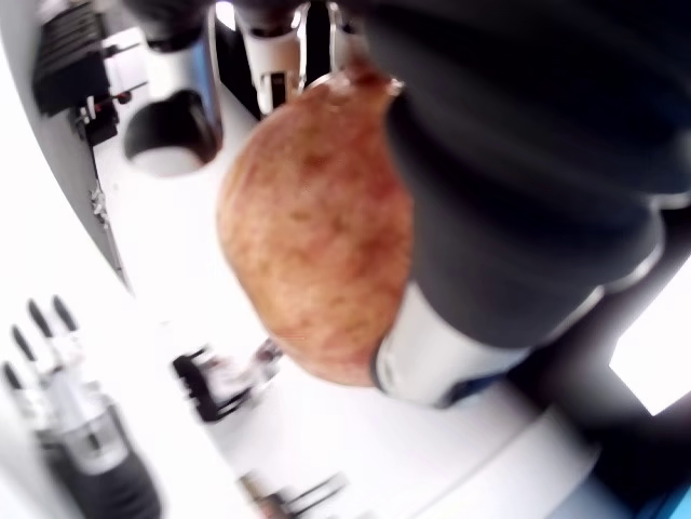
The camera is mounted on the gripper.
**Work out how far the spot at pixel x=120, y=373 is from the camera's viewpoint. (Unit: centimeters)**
56.6 centimetres

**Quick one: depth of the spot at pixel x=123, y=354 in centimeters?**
64.1 centimetres

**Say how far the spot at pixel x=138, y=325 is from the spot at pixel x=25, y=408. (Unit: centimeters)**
75.4 centimetres

